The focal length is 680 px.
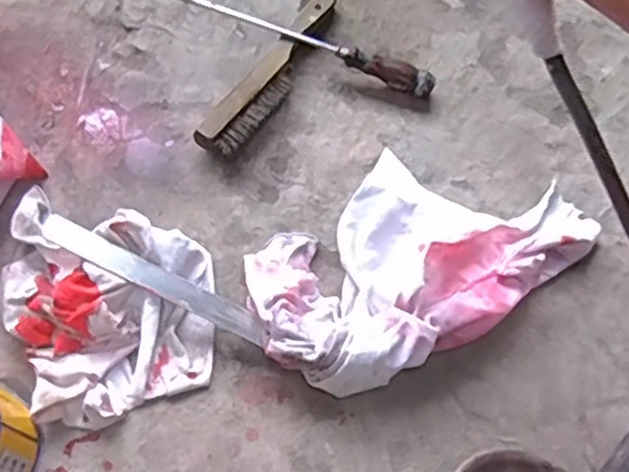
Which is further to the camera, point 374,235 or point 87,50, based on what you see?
point 87,50

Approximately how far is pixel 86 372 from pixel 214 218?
0.20 metres

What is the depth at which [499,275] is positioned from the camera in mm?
657

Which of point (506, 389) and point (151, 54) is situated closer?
point (506, 389)

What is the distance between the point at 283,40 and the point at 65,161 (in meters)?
0.27

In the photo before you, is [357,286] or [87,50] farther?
[87,50]

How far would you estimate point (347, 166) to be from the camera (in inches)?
28.22

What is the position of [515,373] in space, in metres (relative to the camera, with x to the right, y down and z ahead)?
(0.186, 0.129, 0.659)

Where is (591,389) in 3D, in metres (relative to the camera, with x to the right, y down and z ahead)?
(0.256, 0.144, 0.667)

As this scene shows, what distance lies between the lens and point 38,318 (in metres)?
0.58

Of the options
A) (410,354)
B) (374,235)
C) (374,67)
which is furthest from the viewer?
(374,67)

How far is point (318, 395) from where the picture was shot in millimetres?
615

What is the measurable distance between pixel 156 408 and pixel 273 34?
1.383 ft

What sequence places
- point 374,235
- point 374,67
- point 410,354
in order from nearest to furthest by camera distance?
point 410,354 → point 374,235 → point 374,67

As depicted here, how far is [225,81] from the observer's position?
737 mm

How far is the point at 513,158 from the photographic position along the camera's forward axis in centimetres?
75.0

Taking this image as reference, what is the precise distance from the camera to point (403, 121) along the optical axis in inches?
29.57

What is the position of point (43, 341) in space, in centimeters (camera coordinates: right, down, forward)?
(-24.2, 9.5, 58.0)

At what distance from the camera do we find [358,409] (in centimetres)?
61.6

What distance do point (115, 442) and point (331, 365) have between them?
0.20 m

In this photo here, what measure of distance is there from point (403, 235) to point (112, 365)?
29.9 centimetres

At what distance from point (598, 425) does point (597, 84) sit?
37.3 cm

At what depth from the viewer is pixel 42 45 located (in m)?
0.75
